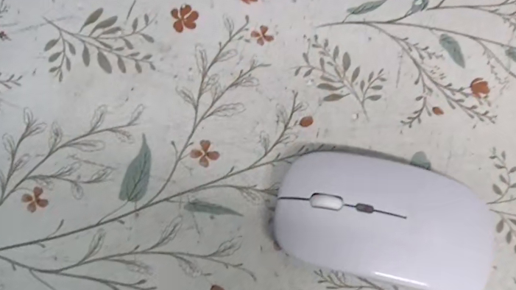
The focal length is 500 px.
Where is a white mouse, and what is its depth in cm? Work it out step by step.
Pixel: (376, 218)
Edge pixels: (278, 196), (492, 245)
Size in the image = sqrt((492 - 278)**2 + (245 - 196)**2) = 220 px
Real size ~ 10.8 cm
Distance = focal length * real size / size in the image = 500 * 10.8 / 220 = 24.5 cm
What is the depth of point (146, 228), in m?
0.25
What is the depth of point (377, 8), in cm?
29.5
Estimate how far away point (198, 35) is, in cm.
28.1
